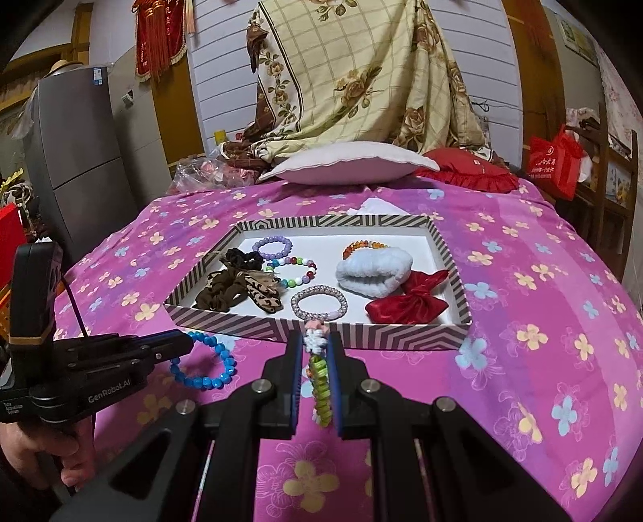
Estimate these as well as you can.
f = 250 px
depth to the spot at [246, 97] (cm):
101
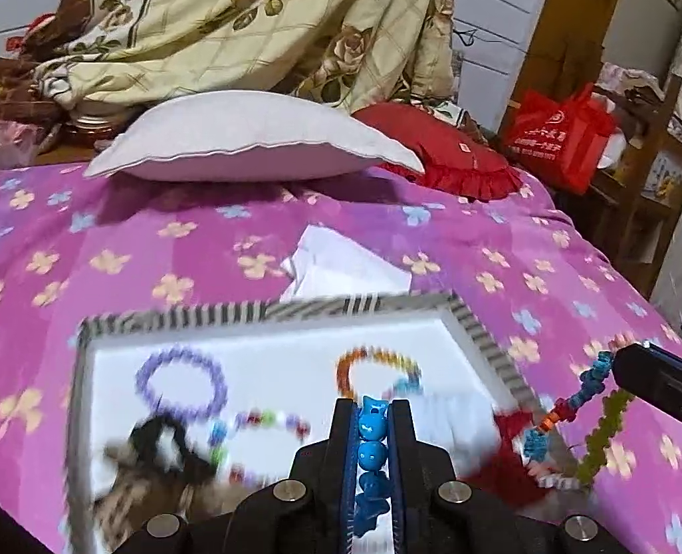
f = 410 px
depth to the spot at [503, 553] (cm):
5
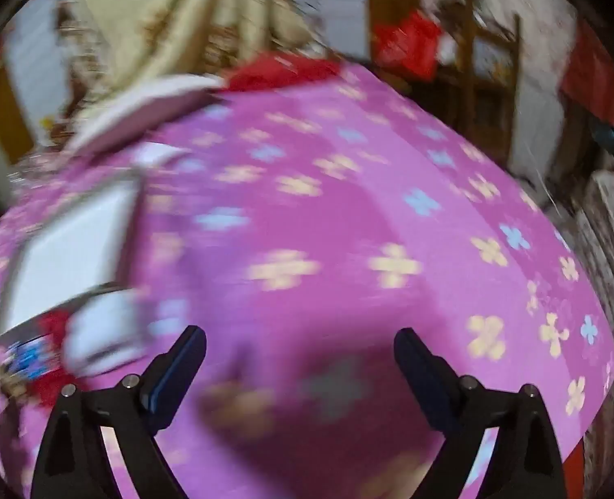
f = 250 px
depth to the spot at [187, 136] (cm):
39
